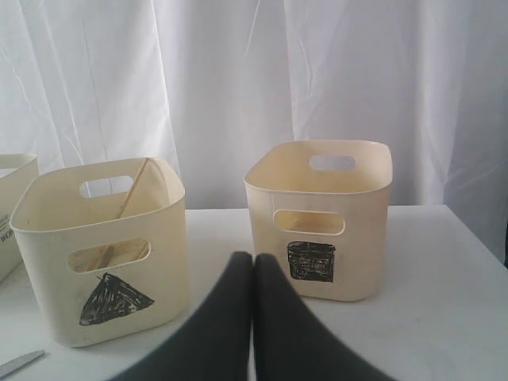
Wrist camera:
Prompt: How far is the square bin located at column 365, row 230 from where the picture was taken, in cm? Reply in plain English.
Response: The square bin located at column 365, row 230 is at a depth of 43.4 cm.

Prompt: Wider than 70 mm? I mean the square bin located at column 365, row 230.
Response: yes

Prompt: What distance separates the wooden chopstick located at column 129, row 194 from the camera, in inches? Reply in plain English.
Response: The estimated depth of the wooden chopstick located at column 129, row 194 from the camera is 24.3 in.

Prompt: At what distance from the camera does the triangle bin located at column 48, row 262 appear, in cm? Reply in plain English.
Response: From where the picture was taken, the triangle bin located at column 48, row 262 is about 38.9 cm away.

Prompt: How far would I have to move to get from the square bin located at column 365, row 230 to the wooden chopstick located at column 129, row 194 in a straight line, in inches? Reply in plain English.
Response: Measured point to point, the square bin located at column 365, row 230 and the wooden chopstick located at column 129, row 194 are 14.5 in apart.

